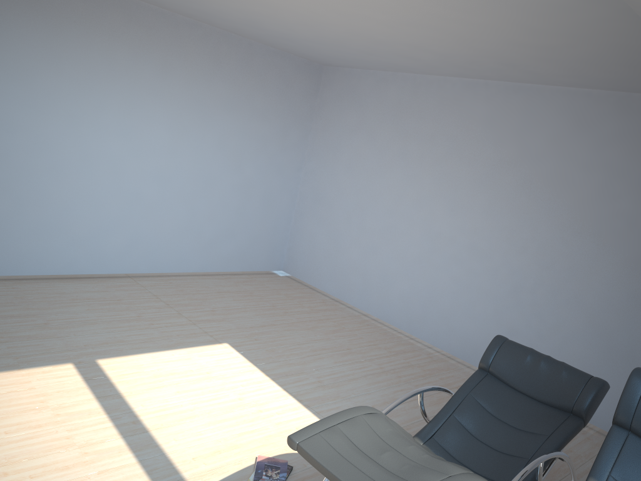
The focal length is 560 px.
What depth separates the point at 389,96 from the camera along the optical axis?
669 centimetres

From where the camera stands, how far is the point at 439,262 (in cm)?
613

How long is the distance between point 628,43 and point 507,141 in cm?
224

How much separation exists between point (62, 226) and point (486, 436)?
454 cm

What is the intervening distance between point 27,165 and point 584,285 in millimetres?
5330

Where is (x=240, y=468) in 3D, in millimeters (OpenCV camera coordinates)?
(-478, 1356, 3298)

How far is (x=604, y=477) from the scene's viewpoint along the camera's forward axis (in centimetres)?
249

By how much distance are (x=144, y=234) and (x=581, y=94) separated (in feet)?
15.6

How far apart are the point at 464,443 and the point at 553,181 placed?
298cm

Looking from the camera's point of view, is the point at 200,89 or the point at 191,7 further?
the point at 200,89

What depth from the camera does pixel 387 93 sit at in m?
6.71

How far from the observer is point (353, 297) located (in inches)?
276

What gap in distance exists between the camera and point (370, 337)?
20.0 ft

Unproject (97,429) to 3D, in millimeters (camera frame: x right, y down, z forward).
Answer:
(-1354, 1148, 3378)

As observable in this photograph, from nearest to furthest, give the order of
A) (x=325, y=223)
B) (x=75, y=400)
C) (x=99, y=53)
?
1. (x=75, y=400)
2. (x=99, y=53)
3. (x=325, y=223)

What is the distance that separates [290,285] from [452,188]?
260 centimetres

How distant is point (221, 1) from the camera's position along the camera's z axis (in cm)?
476

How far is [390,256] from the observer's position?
260 inches

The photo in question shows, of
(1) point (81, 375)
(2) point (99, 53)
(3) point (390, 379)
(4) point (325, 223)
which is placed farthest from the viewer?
(4) point (325, 223)

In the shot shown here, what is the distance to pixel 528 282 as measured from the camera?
213 inches

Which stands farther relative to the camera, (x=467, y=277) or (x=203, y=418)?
(x=467, y=277)

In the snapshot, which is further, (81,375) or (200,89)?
(200,89)

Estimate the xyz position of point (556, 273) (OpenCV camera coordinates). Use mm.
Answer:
(2220, 309, 5228)
